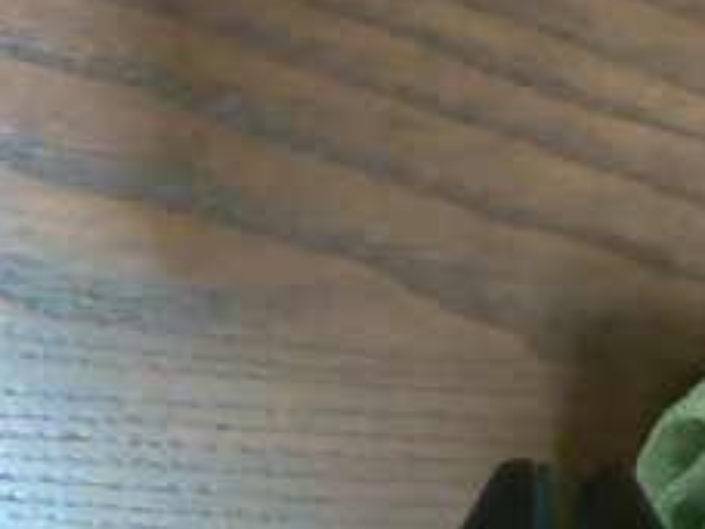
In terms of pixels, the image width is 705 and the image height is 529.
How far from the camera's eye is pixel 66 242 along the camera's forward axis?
16.3cm

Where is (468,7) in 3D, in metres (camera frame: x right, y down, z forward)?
(0.020, -0.044, 0.170)

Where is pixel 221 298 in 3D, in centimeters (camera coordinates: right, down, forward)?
(-2.0, 0.5, 17.1)

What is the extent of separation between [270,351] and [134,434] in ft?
0.079

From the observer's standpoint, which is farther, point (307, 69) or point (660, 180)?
point (660, 180)

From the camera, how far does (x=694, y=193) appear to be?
0.189m

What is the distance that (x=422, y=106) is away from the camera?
0.564 feet

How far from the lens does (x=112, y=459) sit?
172 mm

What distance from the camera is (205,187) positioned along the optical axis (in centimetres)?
16.6

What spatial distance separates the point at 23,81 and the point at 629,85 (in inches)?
4.01

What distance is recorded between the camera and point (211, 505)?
0.585 feet

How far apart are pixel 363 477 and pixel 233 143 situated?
0.063 m

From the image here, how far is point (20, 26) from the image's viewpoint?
155mm

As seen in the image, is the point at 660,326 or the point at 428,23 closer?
the point at 428,23

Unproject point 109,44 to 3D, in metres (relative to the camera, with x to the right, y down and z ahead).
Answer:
(-0.036, -0.033, 0.158)

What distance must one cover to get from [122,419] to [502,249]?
0.068 m

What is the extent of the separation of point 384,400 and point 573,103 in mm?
63

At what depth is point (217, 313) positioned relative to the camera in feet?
0.562

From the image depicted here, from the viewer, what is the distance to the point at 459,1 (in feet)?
0.556
